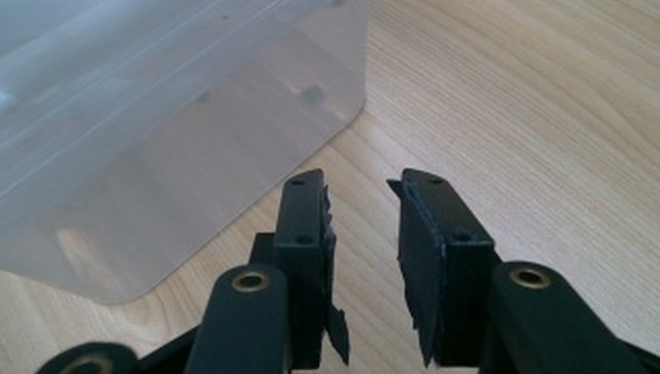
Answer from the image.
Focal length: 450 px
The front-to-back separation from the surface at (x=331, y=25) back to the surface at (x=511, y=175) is 4.9 centimetres.
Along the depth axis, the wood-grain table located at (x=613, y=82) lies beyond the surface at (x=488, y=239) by 15.7 centimetres.
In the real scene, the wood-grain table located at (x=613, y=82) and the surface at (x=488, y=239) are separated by 20.8 centimetres, point to point.
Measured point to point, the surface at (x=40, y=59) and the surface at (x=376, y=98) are 16.7 centimetres apart.
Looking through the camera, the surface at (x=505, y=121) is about 22.7 centimetres away.
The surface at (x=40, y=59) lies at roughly 10.0 centimetres from the camera.
